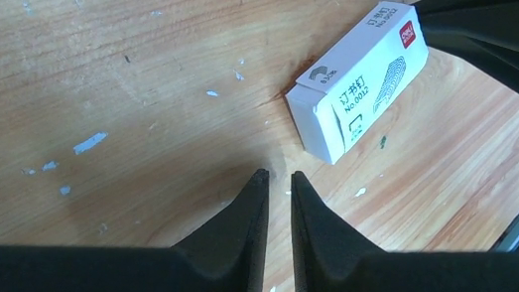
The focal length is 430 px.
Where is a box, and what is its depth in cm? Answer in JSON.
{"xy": [357, 93], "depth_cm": 14.9}
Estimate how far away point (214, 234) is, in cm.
8.7
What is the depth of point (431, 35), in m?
0.167
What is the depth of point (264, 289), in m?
0.168
